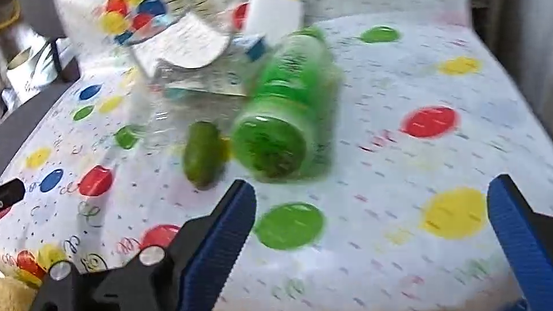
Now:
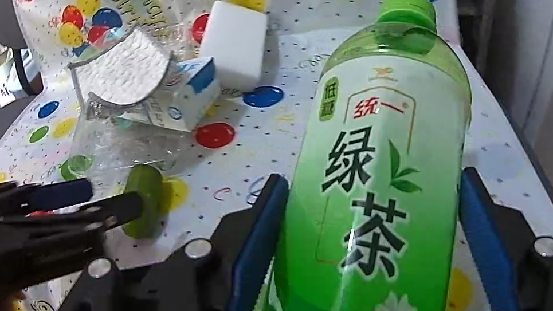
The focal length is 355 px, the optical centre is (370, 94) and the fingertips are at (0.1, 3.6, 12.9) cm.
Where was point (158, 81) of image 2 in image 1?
[219, 51]
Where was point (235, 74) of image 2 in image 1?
[279, 50]
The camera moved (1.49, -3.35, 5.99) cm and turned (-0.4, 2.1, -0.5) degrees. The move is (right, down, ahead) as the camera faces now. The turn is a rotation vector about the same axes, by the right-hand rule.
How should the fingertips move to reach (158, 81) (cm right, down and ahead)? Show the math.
In image 1: (219, 51)
Lens distortion: too large to triangulate
Estimated depth ≈ 24.0 cm
Right of the camera ≈ -16.5 cm
Down from the camera ≈ -1.0 cm
Offset = (right, down, depth) - fingertips = (-16.5, -1.0, 24.0) - (0.1, 3.6, 12.9) = (-16.6, -4.6, 11.1) cm
Between the fingers? no
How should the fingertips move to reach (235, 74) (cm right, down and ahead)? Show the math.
In image 1: (279, 50)
Lens distortion: too large to triangulate
Estimated depth ≈ 34.2 cm
Right of the camera ≈ -13.7 cm
Down from the camera ≈ -2.1 cm
Offset = (right, down, depth) - fingertips = (-13.7, -2.1, 34.2) - (0.1, 3.6, 12.9) = (-13.8, -5.7, 21.3) cm
Between the fingers? no
